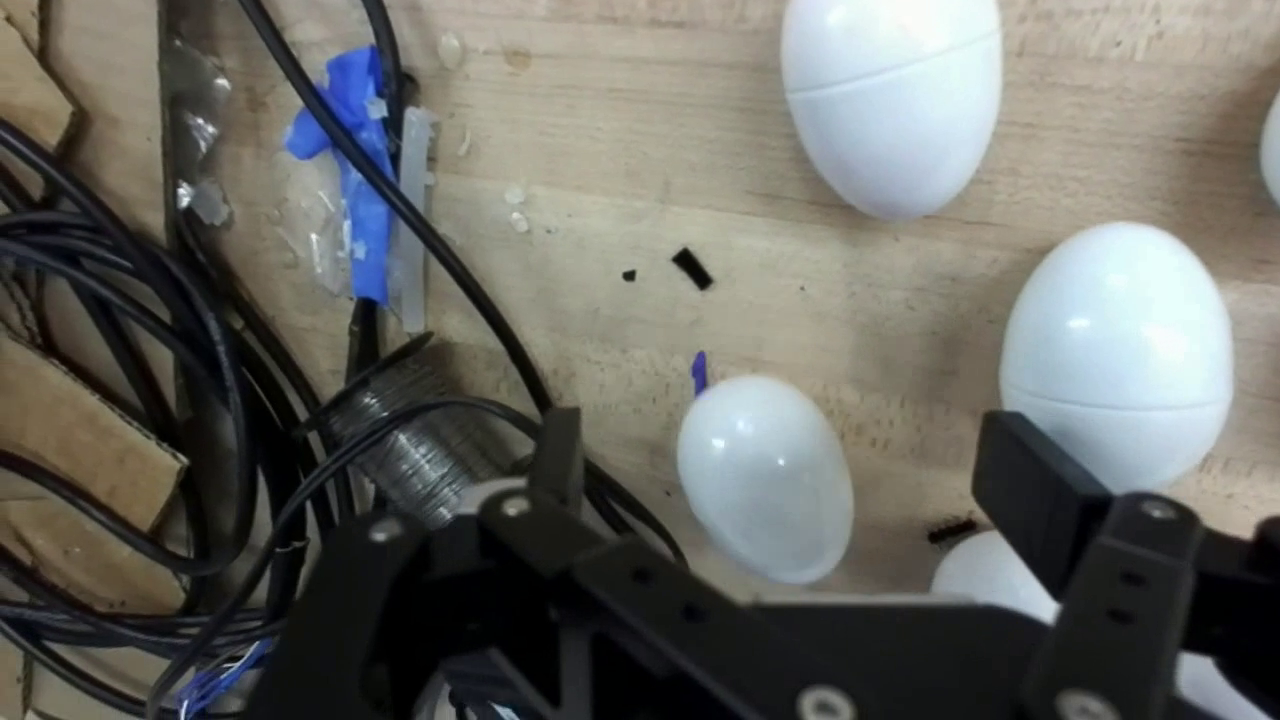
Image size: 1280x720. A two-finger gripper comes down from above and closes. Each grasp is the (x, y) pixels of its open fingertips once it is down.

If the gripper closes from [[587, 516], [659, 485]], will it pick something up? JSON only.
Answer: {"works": true}

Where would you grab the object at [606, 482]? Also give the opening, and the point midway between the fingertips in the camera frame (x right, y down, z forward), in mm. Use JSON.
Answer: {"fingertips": [[581, 517], [666, 483]], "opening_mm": 36, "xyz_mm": [-8, 48, 251]}

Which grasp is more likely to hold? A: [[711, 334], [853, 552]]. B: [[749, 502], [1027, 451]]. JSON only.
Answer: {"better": "A", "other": "finger_hits_object"}

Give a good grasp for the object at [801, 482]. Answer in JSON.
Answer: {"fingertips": [[643, 464], [918, 433]]}

